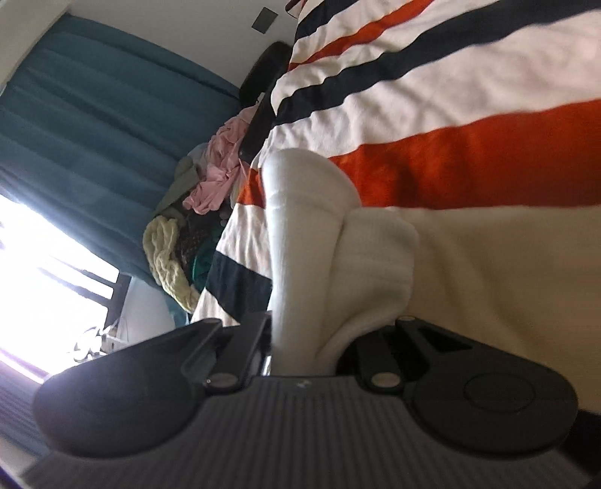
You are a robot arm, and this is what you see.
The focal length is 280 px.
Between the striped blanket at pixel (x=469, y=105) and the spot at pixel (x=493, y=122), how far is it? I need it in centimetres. About 3.6 centimeters, straight-line.
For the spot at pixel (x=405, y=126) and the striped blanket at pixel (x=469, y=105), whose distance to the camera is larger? The spot at pixel (x=405, y=126).
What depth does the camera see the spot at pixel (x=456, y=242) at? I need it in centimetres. It's roughly 17.1 centimeters from the lens.
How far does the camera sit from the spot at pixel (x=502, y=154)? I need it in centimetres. Its depth is about 15.6 centimeters.
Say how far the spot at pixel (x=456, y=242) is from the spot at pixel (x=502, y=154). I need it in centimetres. About 7.3 centimeters, straight-line.
